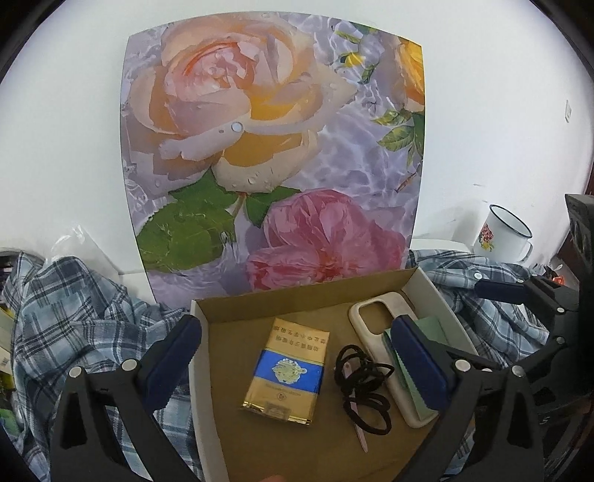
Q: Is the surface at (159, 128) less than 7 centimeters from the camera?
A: no
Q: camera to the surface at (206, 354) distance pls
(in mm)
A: That's 170 millimeters.
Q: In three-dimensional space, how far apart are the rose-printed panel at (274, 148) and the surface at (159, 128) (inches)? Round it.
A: 4 inches or so.
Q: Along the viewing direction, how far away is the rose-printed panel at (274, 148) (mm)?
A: Somewhere near 172 millimeters.
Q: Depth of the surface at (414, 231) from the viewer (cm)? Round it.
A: I'd say 35 centimeters.
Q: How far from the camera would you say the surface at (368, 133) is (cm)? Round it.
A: The camera is 18 centimeters from the surface at (368, 133).
